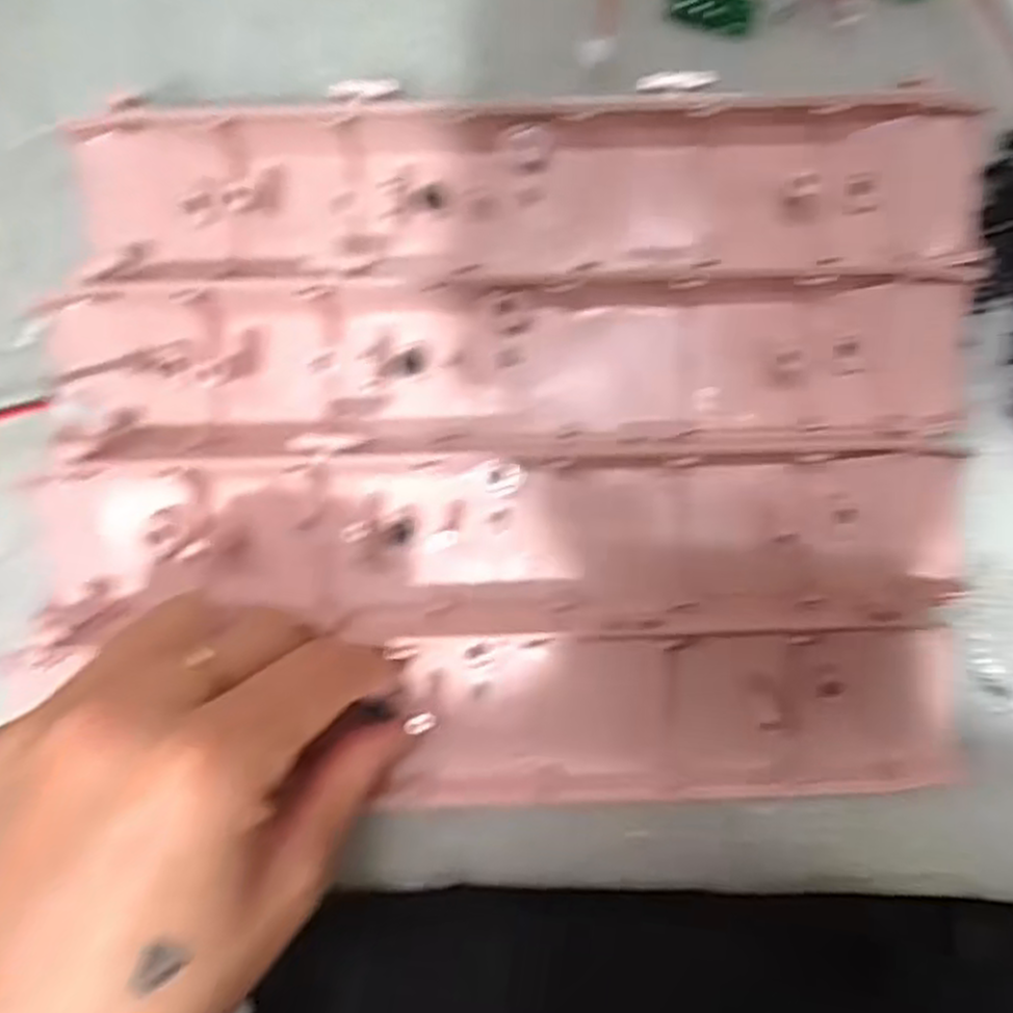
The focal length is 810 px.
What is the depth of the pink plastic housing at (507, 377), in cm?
24.3
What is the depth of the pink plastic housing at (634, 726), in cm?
23.9
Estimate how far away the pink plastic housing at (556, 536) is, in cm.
24.0
